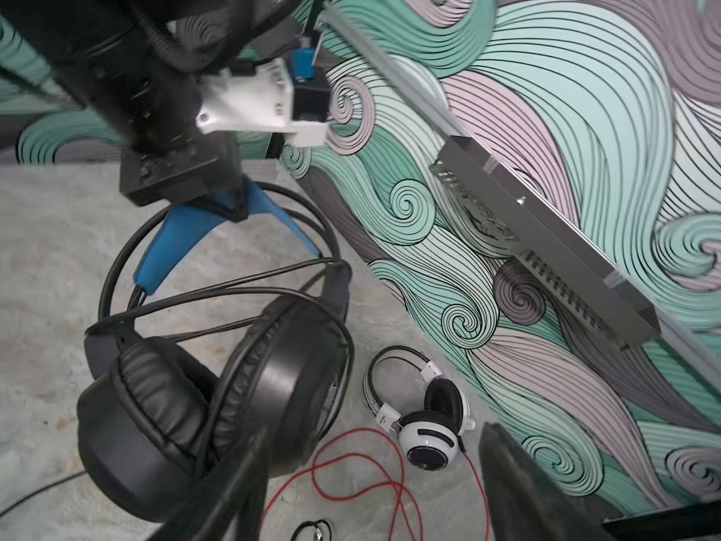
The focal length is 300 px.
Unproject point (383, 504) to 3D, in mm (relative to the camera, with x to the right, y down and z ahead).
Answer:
(36, 337, 472)

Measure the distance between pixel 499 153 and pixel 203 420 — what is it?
2.052ft

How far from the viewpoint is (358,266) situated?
804 millimetres

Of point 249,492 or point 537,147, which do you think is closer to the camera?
point 249,492

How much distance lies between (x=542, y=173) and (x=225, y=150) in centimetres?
55.6

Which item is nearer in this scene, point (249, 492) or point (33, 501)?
point (249, 492)

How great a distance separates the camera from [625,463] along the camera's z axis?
0.58 meters

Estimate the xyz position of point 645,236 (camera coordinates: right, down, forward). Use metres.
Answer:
(0.469, -0.053, 0.478)

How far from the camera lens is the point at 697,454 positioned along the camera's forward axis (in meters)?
0.50

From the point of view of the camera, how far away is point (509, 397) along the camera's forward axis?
69.7cm

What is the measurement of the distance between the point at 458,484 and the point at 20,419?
2.047ft

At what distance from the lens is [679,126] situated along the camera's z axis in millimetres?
423

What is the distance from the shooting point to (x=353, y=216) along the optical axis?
0.85m

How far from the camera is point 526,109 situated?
0.54 m

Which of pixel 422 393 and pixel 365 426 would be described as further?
pixel 422 393

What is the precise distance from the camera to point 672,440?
20.55 inches

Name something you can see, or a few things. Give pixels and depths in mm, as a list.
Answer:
- strap [164,254]: 245 mm
- white headset [428,443]: 482 mm

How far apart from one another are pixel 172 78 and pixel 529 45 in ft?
1.92
